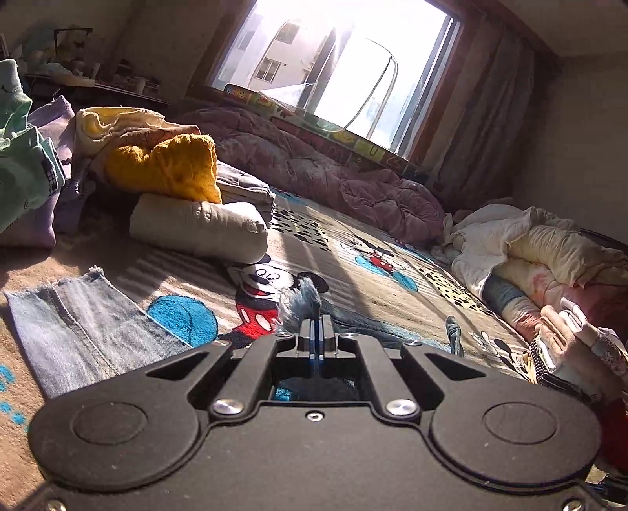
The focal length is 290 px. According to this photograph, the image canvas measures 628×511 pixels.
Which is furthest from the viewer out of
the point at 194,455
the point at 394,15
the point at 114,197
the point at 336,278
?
the point at 394,15

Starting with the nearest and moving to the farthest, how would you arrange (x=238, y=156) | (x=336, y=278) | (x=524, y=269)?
1. (x=336, y=278)
2. (x=524, y=269)
3. (x=238, y=156)

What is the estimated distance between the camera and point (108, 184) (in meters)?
0.338

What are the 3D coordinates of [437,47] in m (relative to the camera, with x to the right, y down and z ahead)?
(0.846, -1.435, 1.544)

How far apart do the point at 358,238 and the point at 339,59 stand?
1.300m

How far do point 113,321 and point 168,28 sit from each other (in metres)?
2.058

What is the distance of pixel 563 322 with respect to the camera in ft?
1.460

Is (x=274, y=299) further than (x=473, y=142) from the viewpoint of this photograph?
No

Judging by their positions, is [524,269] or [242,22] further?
[242,22]

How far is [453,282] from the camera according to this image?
1025 millimetres

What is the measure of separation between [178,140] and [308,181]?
3.431 ft

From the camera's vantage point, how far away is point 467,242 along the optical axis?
47.59 inches

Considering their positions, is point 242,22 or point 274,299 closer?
point 274,299

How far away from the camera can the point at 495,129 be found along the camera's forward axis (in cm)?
160.5

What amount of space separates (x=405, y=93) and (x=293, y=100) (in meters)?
0.744

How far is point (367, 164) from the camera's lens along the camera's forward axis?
1715 mm

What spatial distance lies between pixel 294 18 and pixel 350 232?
1.512m

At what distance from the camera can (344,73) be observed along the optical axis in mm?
1594

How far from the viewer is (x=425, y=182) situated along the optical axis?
1759 mm

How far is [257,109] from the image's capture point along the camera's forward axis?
155.3 centimetres

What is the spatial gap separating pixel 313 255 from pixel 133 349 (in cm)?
44.5

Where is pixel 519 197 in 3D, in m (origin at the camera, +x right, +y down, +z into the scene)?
(1.427, -0.386, 1.663)

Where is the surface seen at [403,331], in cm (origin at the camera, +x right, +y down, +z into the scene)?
(13.9, 12.4, 44.0)
